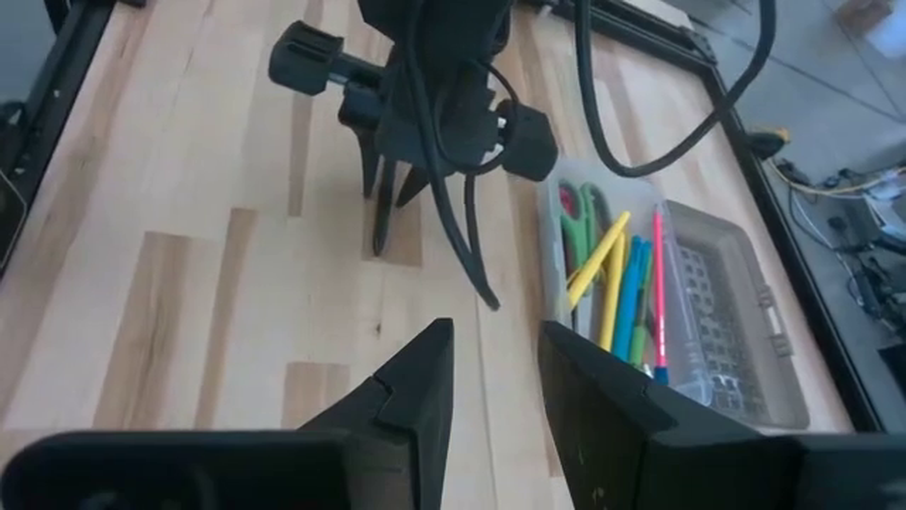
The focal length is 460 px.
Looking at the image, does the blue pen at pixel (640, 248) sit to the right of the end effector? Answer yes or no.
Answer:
yes
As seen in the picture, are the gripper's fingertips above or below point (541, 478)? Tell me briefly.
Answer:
In the picture, the gripper's fingertips are above point (541, 478).
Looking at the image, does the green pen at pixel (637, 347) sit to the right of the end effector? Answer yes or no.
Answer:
yes
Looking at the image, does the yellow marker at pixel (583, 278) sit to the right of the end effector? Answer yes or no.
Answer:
yes
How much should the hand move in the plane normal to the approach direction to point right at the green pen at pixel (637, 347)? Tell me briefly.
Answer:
Move the gripper 136 mm right and 143 mm down.
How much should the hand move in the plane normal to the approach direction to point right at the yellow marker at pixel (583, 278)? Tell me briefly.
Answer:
The gripper should go 91 mm right and 88 mm down.
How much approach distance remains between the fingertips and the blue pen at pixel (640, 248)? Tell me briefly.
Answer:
Close to 302 mm.
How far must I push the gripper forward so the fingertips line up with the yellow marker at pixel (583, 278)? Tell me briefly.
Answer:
242 mm.
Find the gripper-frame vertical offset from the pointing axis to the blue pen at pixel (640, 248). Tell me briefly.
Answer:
The gripper should go 84 mm down.
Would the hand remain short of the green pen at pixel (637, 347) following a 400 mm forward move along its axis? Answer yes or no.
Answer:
no
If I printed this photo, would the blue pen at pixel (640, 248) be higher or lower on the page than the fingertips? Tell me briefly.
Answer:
In the photo, the blue pen at pixel (640, 248) appears higher than the fingertips.
